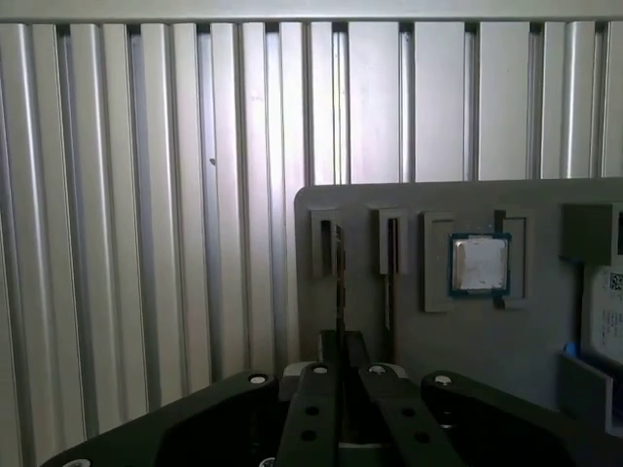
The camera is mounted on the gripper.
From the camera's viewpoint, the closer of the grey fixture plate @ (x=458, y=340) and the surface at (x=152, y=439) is the surface at (x=152, y=439).
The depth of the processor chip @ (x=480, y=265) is 0.217 metres.
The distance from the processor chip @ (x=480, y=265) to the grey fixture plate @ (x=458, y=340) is 0.049 metres.
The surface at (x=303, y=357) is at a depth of 0.231 metres.
